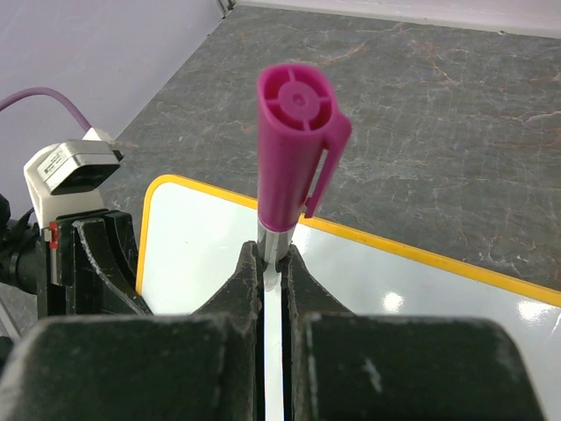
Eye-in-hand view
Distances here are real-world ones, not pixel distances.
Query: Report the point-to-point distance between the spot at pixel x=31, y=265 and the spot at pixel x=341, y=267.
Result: 9.7 inches
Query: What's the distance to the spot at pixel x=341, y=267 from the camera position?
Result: 7.7 inches
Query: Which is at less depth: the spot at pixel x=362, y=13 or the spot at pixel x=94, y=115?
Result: The spot at pixel x=362, y=13
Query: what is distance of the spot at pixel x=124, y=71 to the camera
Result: 26.6 inches
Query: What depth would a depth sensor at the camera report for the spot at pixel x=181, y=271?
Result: 9.9 inches
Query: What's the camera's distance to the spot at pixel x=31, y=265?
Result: 10.7 inches
